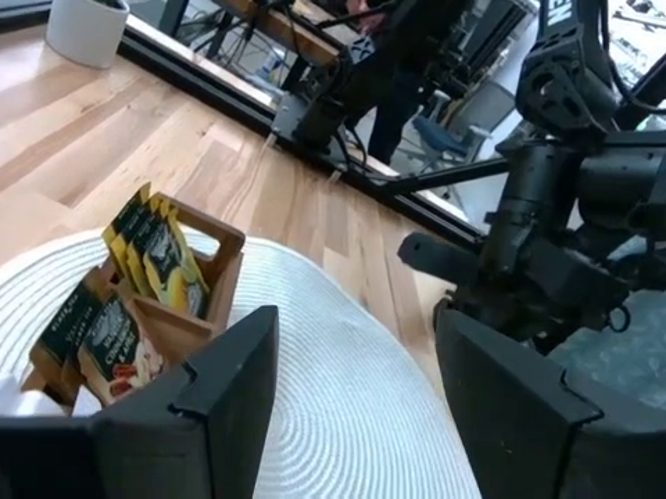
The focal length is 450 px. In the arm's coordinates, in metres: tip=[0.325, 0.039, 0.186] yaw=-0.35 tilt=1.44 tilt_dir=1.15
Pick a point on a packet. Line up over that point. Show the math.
Packet: pixel (121, 361)
Spot straight below the gripper: below the image
Error right in the image: about -0.059 m
Error up in the image: about 0.079 m
Image right, in the arm's axes = (cos(yaw), sin(yaw)) = (cos(-0.35), sin(-0.35)) = (0.939, -0.343)
Image up, in the arm's axes = (-sin(yaw), cos(yaw)) = (0.343, 0.939)
Move = error right * image right + error up * image up = -0.059 * (0.939, -0.343) + 0.079 * (0.343, 0.939) = (-0.028, 0.094) m
New position = tip + move = (0.325, 0.039) + (-0.028, 0.094) = (0.297, 0.133) m
Distance to move = sqrt((-0.028)^2 + 0.094^2) = 0.098 m
Lined up to begin with (within 0.02 m)? 0.098 >= 0.02, so no
